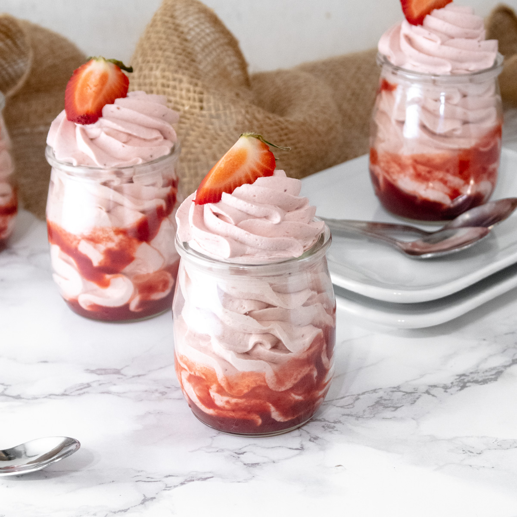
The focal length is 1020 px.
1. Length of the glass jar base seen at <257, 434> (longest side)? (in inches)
2.0 inches
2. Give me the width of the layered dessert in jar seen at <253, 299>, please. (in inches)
2.6 inches
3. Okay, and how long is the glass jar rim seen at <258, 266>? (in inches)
2.4 inches
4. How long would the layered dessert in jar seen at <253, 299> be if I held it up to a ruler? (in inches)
5.0 inches
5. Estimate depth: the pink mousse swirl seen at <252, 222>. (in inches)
16.7 inches
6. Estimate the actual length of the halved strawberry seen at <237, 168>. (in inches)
1.6 inches
